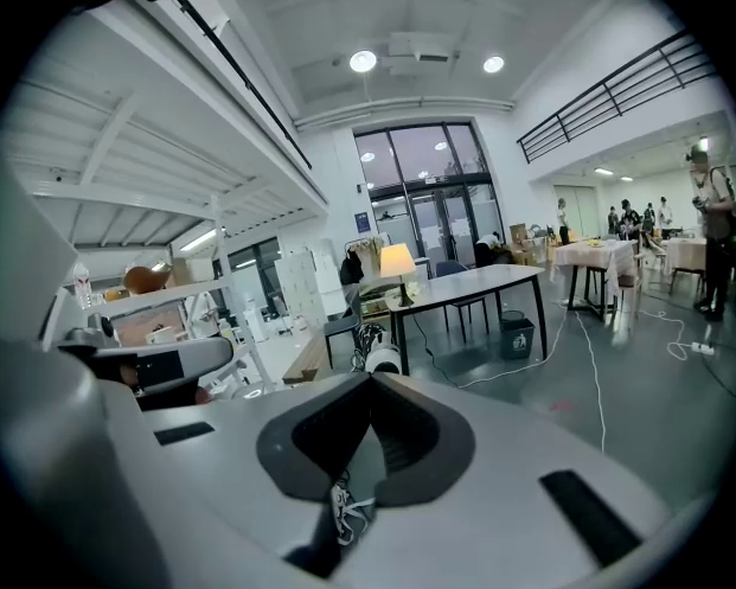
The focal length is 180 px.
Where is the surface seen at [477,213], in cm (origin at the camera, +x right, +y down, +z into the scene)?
(287.6, -210.4, 405.3)

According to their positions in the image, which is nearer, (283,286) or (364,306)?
(364,306)

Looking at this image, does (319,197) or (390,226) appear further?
(390,226)

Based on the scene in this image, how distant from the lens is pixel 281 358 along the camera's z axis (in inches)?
118.85

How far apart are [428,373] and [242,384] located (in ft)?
6.745

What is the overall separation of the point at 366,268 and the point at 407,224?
1.490m

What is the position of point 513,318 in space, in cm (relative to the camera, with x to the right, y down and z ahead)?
(136.5, 23.6, 141.5)

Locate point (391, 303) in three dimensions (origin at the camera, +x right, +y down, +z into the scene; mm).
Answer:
(158, 64, 1192)

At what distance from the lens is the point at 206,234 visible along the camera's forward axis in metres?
2.440

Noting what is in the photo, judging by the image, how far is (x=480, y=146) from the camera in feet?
11.850

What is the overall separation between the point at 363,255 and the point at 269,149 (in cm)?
290.6

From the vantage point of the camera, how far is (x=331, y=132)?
3.583 meters

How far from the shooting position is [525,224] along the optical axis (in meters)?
3.653

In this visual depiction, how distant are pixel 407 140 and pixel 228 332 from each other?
557.2cm

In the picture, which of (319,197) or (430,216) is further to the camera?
(430,216)

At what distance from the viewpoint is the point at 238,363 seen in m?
1.735

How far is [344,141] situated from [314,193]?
6.603ft

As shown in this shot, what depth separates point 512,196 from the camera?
140.49 inches

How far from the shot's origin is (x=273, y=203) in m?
3.077

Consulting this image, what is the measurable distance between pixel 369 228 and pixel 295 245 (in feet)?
5.997

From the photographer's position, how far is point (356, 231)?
4.030m
